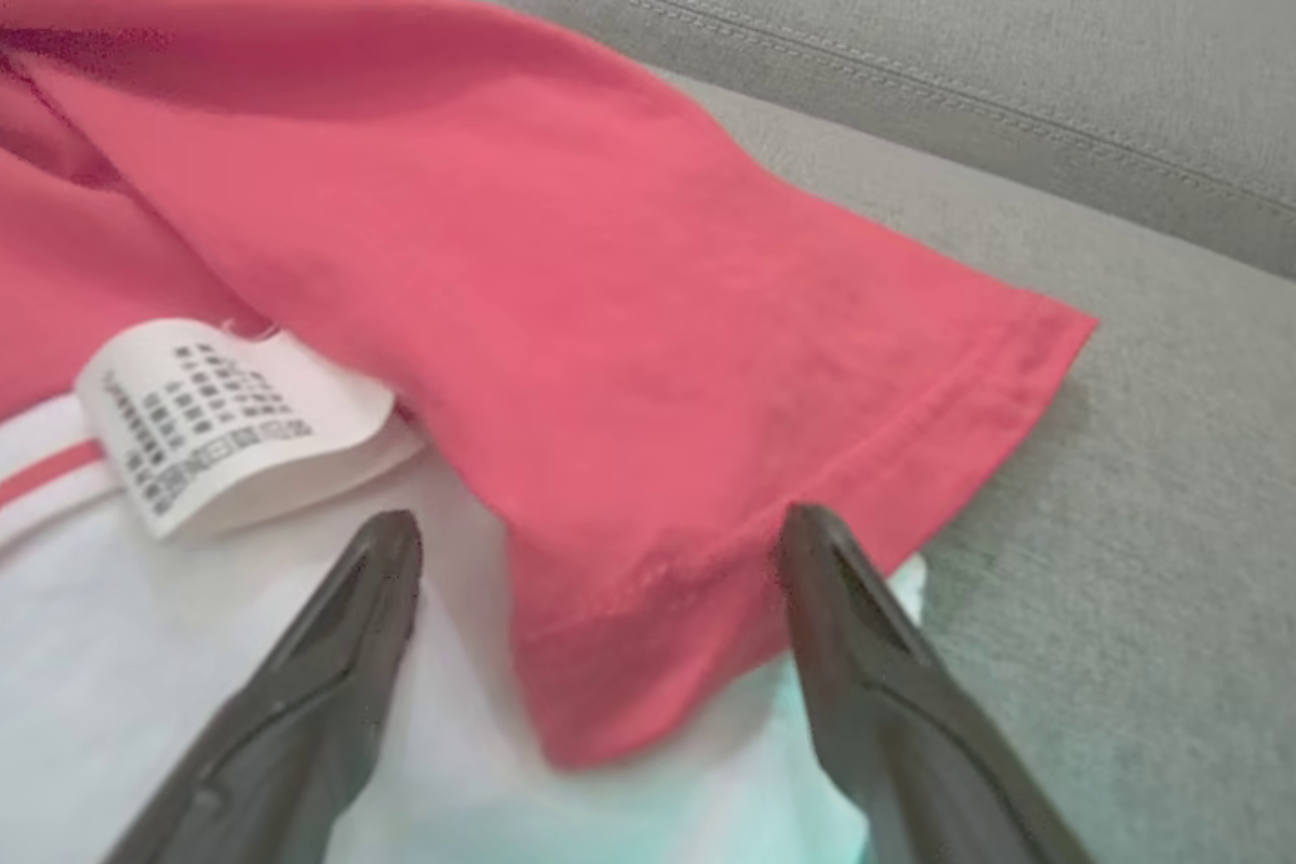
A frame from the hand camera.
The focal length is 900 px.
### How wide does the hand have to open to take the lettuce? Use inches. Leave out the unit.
No lettuce visible.

